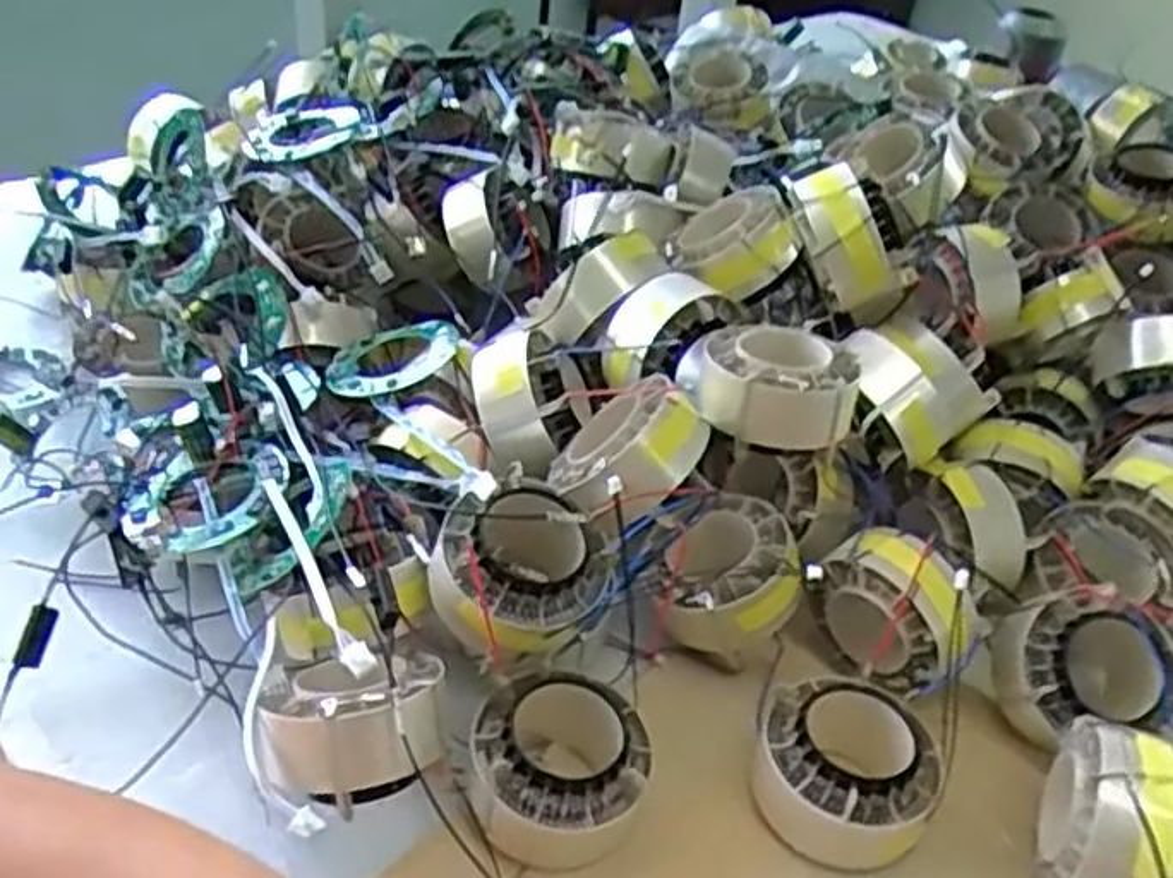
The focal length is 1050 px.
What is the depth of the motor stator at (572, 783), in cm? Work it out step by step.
Endpoints: (558, 672), (558, 871)
Physical size ≈ 7.3 cm
Size in the image = 871 − 672 = 199 px
Depth = focal length × physical size / size in the image = 1050 × 7.3 / 199 = 38.5 cm
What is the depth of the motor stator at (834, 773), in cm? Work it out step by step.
Endpoints: (847, 677), (847, 871)
Physical size ≈ 7.4 cm
Size in the image = 871 − 677 = 194 px
Depth = focal length × physical size / size in the image = 1050 × 7.4 / 194 = 40.1 cm
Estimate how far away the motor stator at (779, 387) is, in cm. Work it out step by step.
Endpoints: (675, 375), (860, 375)
Physical size ≈ 8.0 cm
Size in the image = 860 − 675 = 185 px
Depth = focal length × physical size / size in the image = 1050 × 8.0 / 185 = 45.4 cm
